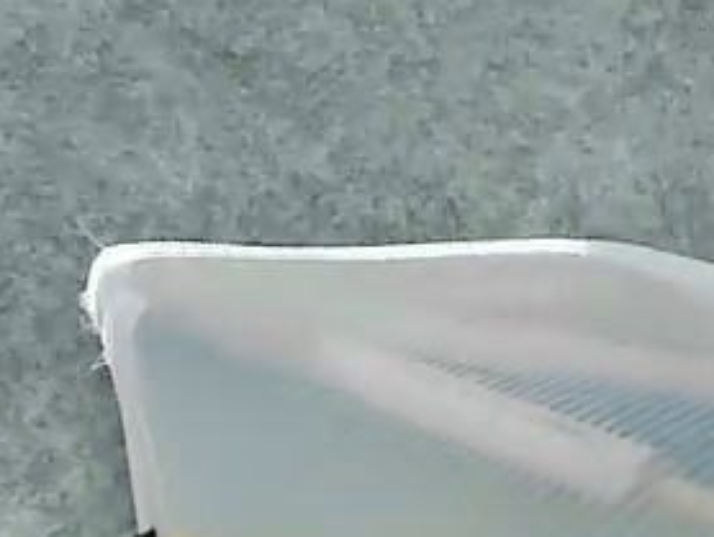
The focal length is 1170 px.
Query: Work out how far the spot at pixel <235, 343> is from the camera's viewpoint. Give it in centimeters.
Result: ~18.8 cm
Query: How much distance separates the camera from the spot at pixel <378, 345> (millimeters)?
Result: ~194 mm
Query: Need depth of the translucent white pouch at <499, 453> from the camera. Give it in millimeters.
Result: ~188 mm
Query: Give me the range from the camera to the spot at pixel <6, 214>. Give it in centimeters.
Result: ~26.7 cm
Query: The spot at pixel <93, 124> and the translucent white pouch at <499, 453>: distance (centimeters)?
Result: ~13.7 cm
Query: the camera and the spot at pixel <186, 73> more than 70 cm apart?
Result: no
